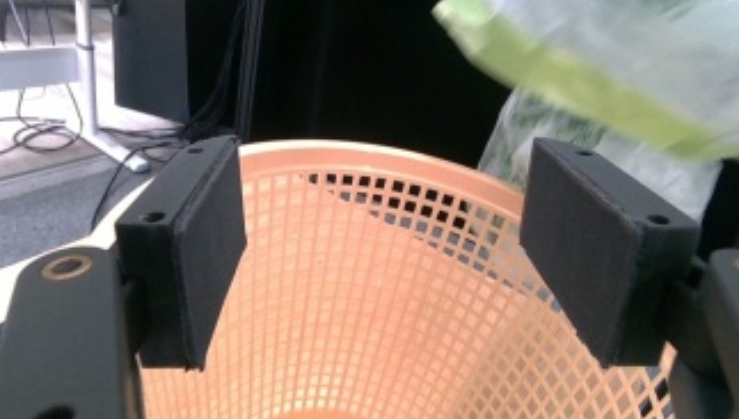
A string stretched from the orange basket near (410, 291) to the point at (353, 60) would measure 134.2 centimetres.
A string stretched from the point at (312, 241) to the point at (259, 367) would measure 9.7 centimetres.
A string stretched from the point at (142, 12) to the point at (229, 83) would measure 42.9 centimetres.
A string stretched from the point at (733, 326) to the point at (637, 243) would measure 1.7 centimetres.
